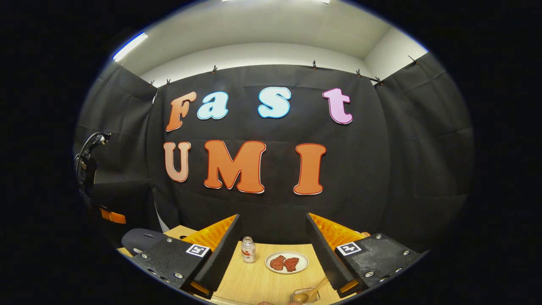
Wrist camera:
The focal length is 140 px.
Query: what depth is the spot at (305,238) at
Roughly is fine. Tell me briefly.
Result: 65 cm.
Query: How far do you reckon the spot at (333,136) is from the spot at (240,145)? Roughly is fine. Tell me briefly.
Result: The distance is about 52 cm.
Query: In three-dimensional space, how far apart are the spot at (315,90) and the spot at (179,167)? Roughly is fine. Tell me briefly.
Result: ~102 cm
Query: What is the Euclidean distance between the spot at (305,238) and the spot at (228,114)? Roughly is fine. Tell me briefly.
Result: 95 cm
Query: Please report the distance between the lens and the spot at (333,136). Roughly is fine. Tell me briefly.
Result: The camera is 70 cm from the spot at (333,136).
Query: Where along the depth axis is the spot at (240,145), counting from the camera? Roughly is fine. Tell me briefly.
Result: 71 cm from the camera.
